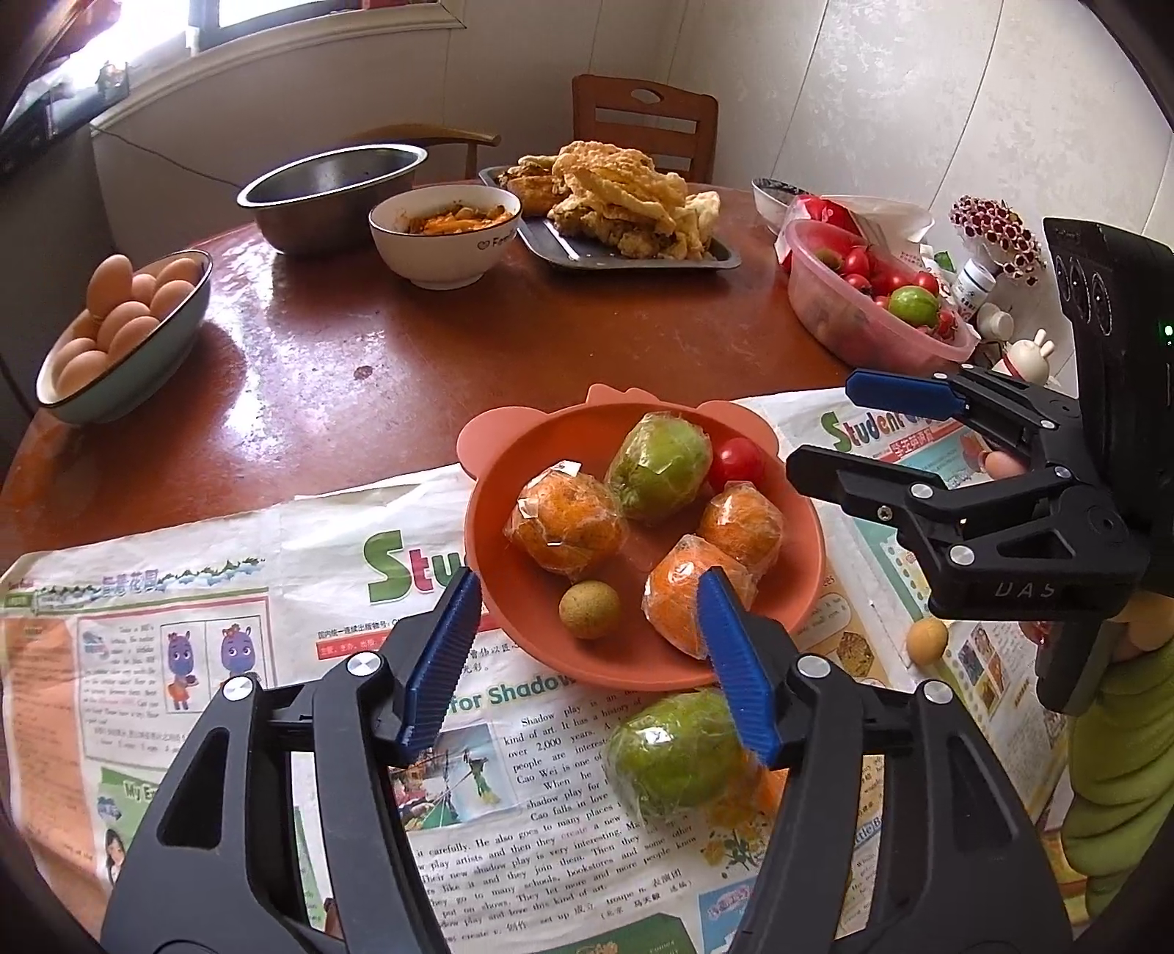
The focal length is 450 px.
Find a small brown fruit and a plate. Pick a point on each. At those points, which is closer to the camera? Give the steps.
Small brown fruit: pixel (590, 608), depth ≈ 15.7 cm
Plate: pixel (514, 470), depth ≈ 19.1 cm
Depths: 15.7 < 19.1
Closer to the camera: small brown fruit
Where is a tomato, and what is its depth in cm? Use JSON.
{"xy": [737, 461], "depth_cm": 20.0}
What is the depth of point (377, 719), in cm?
6.3
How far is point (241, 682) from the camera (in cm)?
6.0
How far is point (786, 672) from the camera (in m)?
0.074
